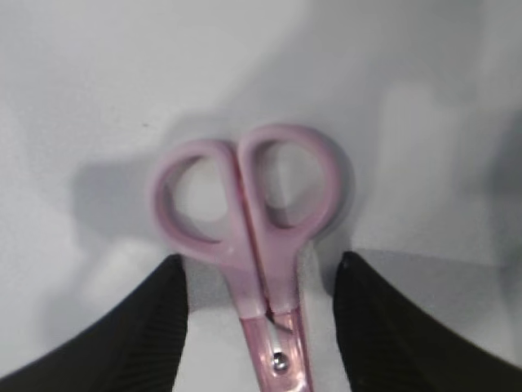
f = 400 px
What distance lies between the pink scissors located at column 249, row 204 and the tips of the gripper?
0.021m.
